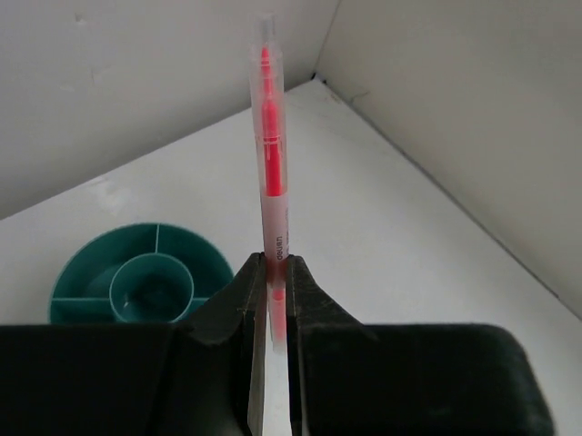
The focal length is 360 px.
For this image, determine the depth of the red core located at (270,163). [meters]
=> 0.123 m
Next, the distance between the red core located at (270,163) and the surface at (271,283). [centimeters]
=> 4.7 cm
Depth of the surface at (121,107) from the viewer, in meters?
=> 0.433 m
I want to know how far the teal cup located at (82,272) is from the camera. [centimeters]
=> 30.4 cm
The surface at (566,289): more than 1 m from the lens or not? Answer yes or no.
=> no
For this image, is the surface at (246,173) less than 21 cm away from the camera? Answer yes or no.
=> no
